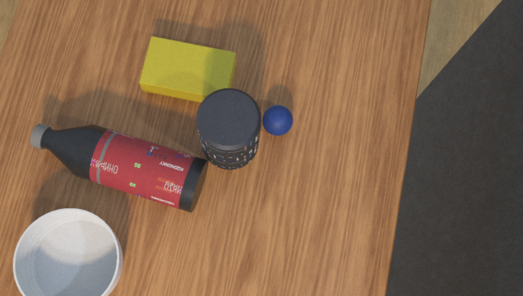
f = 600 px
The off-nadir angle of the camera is 15 degrees.
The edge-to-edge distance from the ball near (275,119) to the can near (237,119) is 9 mm.
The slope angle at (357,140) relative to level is 0 degrees.
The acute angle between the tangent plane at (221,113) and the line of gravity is 90 degrees.
